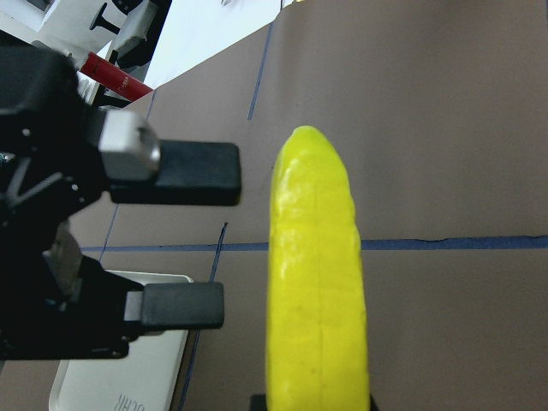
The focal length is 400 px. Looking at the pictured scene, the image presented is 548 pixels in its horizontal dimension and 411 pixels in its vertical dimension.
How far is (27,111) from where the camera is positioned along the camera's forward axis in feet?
0.446

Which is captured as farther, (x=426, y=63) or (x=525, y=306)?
(x=426, y=63)

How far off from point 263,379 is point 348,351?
0.350 m

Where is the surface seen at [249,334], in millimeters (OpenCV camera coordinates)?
(-29, 150, 455)

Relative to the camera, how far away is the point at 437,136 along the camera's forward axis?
14.80 inches

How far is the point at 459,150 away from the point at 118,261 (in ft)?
2.103

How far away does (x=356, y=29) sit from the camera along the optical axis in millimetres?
513

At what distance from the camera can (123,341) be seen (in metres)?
0.232

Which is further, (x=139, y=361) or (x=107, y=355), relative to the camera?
(x=139, y=361)

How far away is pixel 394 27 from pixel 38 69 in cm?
42.4

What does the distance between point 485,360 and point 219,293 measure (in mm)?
199

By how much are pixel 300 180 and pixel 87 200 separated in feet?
0.320

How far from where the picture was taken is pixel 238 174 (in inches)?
6.72

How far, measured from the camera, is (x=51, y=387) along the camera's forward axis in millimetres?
747

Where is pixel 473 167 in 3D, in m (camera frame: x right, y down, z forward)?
(0.171, -0.032, 0.340)

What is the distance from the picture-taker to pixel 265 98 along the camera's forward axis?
0.605 meters

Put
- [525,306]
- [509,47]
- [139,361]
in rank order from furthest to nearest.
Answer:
[139,361] > [509,47] > [525,306]

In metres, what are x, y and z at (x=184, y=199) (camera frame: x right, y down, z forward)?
(-0.038, -0.002, 0.167)

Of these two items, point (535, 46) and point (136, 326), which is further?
point (535, 46)

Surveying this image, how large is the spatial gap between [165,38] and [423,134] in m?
1.184

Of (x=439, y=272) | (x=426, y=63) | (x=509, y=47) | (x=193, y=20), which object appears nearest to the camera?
(x=439, y=272)

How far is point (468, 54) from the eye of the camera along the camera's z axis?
383 millimetres

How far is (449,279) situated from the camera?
32.2 centimetres
